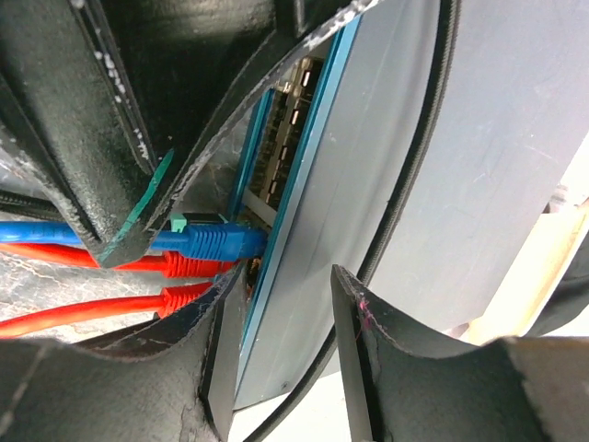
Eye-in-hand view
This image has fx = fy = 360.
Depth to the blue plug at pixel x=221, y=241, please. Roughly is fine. 13 cm.
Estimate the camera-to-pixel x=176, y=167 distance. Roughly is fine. 9 cm.
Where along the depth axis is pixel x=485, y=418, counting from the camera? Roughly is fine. 4 cm.
